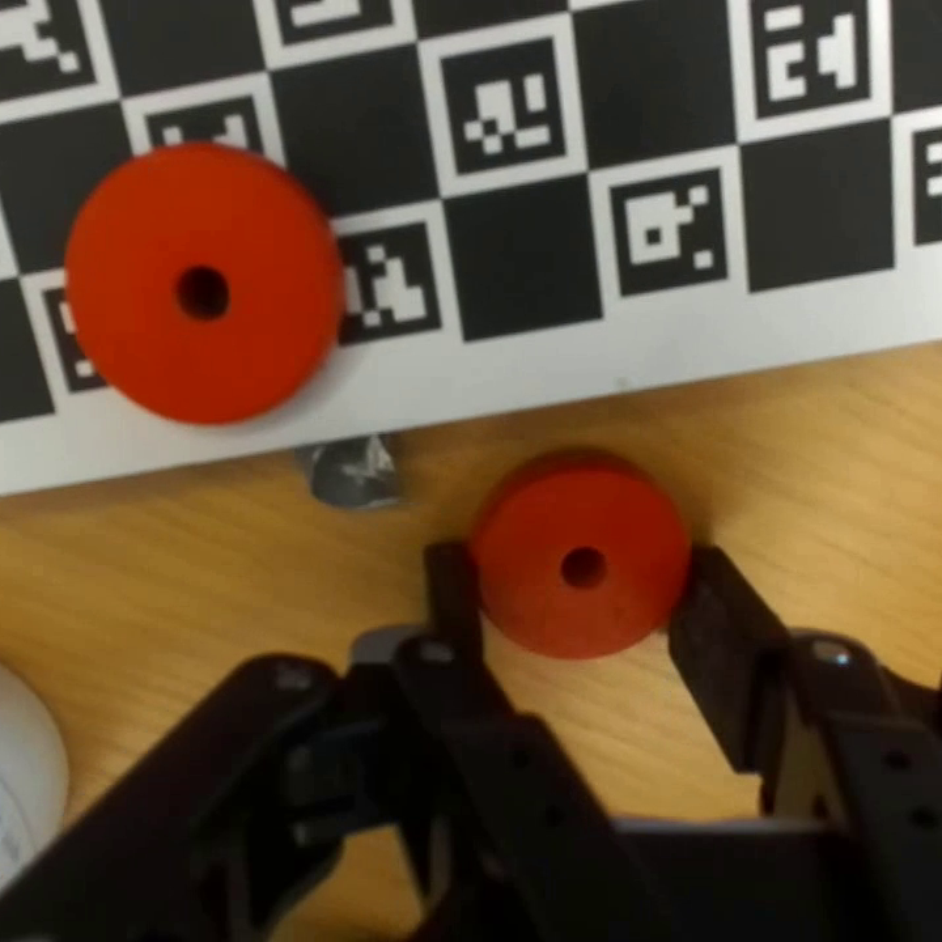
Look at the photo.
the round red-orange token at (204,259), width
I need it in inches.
Approx. 1.4 in

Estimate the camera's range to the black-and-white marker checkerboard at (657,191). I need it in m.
Approx. 0.129 m

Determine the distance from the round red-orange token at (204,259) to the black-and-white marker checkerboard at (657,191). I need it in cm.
Approx. 6.1 cm

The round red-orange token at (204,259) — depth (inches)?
Approx. 4.9 in

